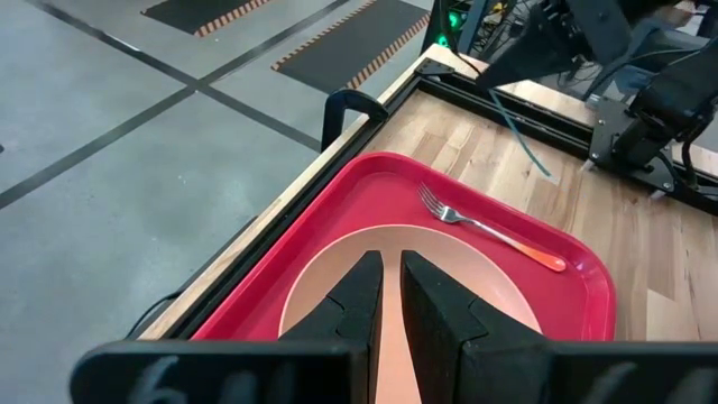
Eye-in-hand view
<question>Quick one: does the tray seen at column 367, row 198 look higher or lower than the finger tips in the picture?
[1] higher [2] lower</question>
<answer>1</answer>
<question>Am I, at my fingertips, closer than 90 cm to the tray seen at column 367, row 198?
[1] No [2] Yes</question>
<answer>2</answer>
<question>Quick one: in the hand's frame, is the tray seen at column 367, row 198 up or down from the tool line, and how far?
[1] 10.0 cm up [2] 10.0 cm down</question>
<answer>2</answer>
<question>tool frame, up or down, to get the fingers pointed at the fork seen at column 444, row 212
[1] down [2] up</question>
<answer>1</answer>
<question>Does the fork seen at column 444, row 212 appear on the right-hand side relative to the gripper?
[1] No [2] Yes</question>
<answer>2</answer>
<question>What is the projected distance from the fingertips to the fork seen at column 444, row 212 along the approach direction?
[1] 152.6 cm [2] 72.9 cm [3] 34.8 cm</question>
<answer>3</answer>
